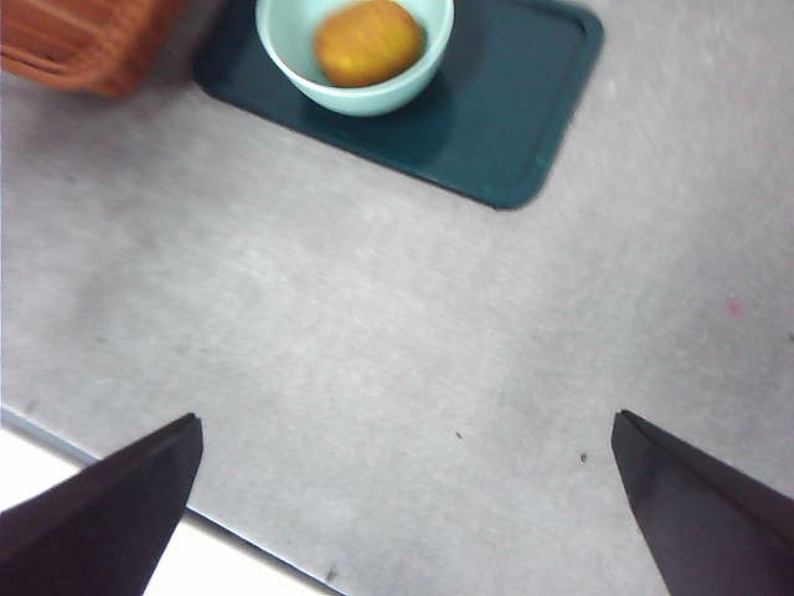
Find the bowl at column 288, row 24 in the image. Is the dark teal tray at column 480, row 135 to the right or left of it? Right.
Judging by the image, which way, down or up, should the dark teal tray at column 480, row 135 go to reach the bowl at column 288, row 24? Up.
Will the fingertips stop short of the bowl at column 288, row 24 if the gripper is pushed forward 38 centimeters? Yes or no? No.
